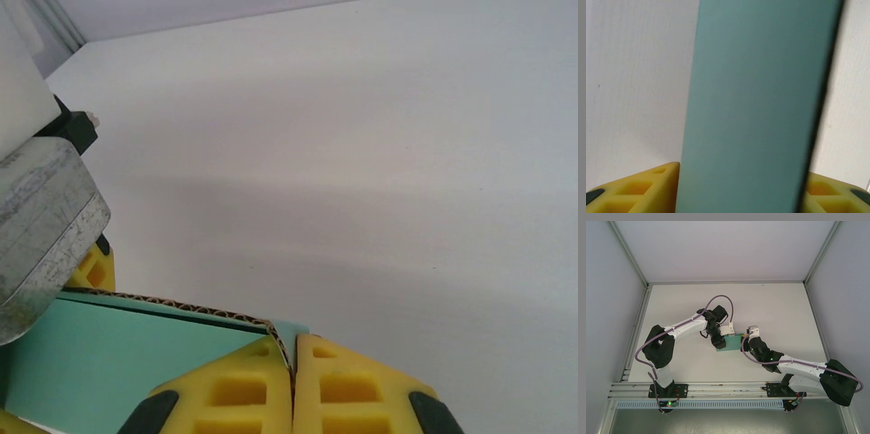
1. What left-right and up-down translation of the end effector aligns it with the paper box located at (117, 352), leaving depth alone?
left: 5.3 cm and down: 1.1 cm
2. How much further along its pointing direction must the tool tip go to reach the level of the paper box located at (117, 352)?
0.9 cm
